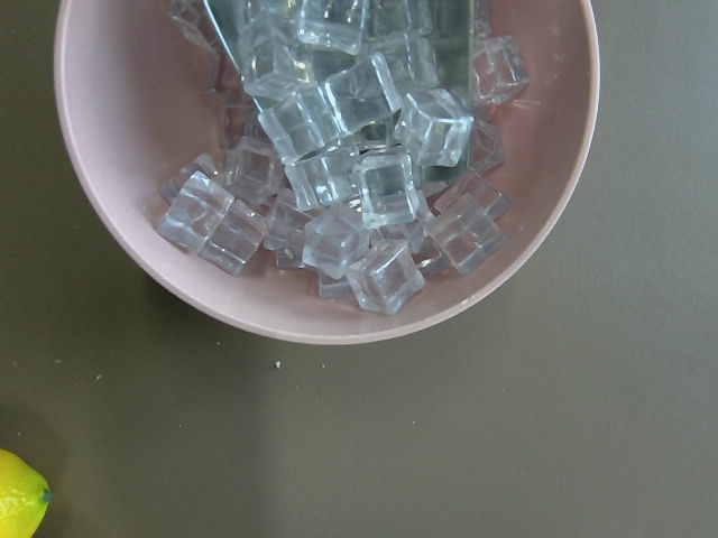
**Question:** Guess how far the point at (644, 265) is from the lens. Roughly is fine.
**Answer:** Roughly 0.30 m from the viewpoint.

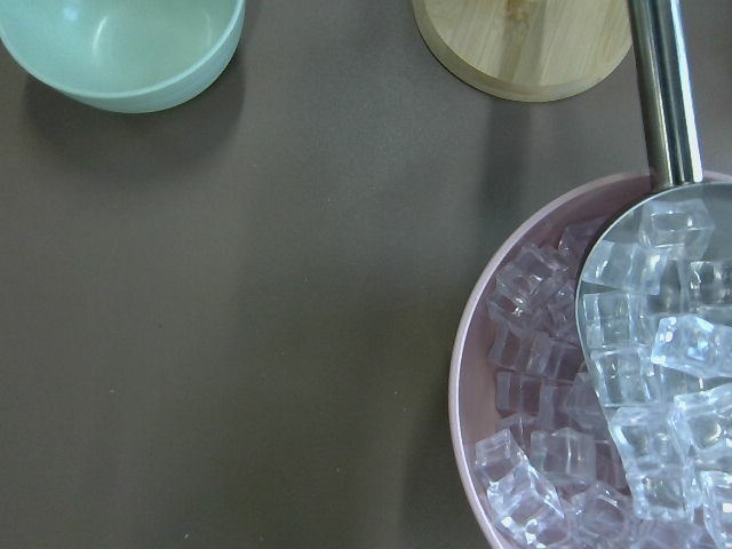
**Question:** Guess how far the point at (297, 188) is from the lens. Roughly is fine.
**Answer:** Roughly 0.33 m from the viewpoint.

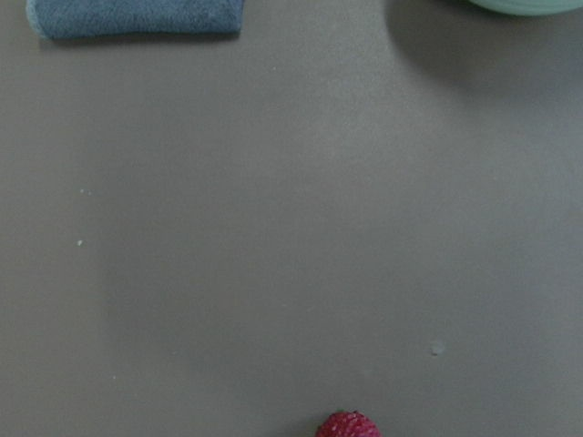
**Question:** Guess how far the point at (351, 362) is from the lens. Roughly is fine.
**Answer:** Roughly 0.20 m from the viewpoint.

